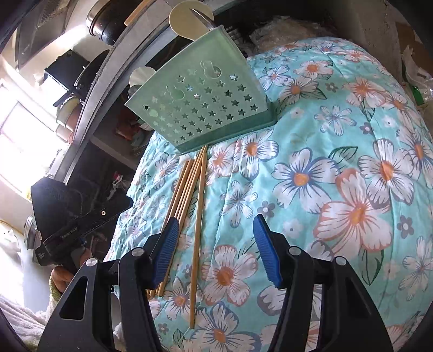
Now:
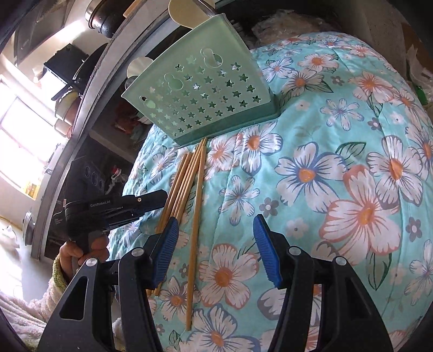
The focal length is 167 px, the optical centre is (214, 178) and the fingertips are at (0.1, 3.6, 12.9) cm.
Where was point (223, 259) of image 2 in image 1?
[224, 259]
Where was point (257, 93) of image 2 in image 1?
[254, 102]
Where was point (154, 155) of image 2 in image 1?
[157, 161]
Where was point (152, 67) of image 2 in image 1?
[155, 77]
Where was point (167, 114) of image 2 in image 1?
[169, 122]
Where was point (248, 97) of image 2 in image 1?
[246, 106]
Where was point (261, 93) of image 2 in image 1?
[258, 102]
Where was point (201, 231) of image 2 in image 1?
[203, 233]
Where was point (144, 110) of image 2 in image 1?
[146, 119]
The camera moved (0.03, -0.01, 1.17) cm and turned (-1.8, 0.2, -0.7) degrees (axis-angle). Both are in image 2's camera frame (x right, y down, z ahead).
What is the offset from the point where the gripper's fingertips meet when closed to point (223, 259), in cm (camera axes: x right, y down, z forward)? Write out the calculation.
Match in image 1: (224, 259)
Lens distortion: small
Corrected for the turn = (224, 259) rotated by (1.8, -0.2, 0.7) degrees = (222, 253)
Disparity in y = 253 - 259 = -6 px, too small to triangulate
Depth by eye ≈ 14.8 cm
Right of the camera ≈ 0.8 cm
Down from the camera ≈ 7.8 cm
Offset = (right, down, depth) - fingertips = (0.8, 7.8, 14.8) - (0.1, 3.6, 12.9) = (0.7, 4.2, 1.9) cm
Is that point where the fingertips would close? no
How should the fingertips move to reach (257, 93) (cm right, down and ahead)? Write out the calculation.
Match in image 1: (254, 102)
Lens distortion: too large to triangulate
Depth by eye ≈ 17.2 cm
Right of the camera ≈ 5.0 cm
Down from the camera ≈ -10.0 cm
Offset = (right, down, depth) - fingertips = (5.0, -10.0, 17.2) - (0.1, 3.6, 12.9) = (4.9, -13.6, 4.3) cm
Is that point where the fingertips would close? no
